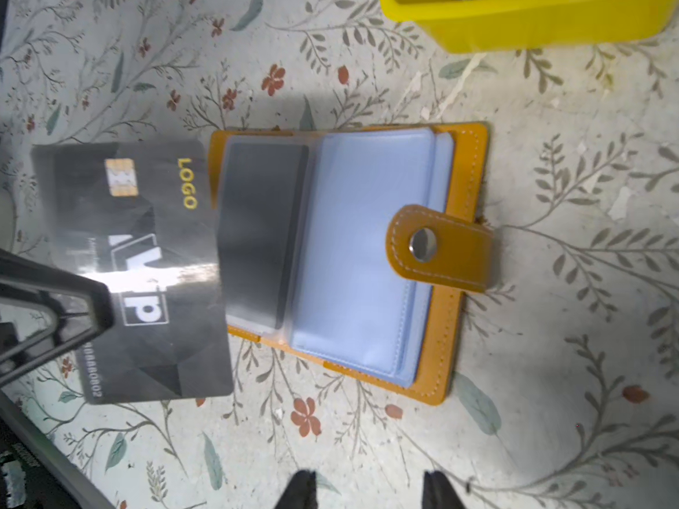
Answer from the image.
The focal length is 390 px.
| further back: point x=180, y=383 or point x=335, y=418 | Point x=335, y=418. |
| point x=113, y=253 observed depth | 13.9 centimetres. |
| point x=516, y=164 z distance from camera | 14.3 centimetres. |
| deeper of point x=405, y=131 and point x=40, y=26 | Point x=40, y=26. |
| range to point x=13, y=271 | 13.6 centimetres. |
